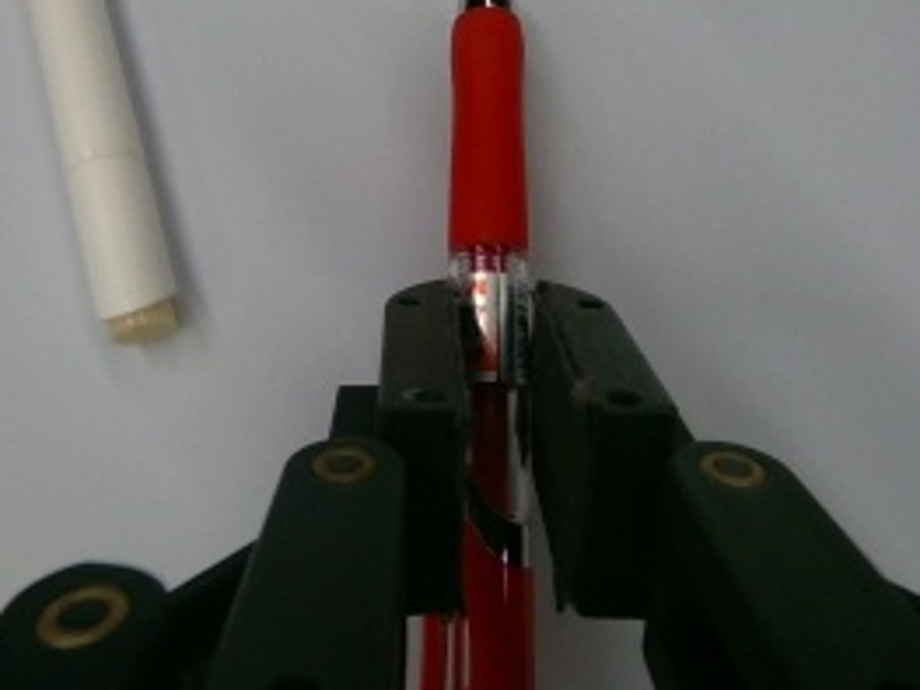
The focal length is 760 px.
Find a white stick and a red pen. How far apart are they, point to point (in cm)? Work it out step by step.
White stick: pixel (120, 225), depth ≈ 12.0 cm
Red pen: pixel (480, 646), depth ≈ 8.4 cm
Difference in the image plane ≈ 7.3 cm
Depth difference = 12.0 − 8.4 = 3.6 cm
Straight-line distance = √(difference in the image plane² + depth difference²) = √(7.3² + 3.6²) = 8.1 cm
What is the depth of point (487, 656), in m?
0.084
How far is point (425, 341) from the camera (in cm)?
8.4
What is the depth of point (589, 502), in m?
0.072
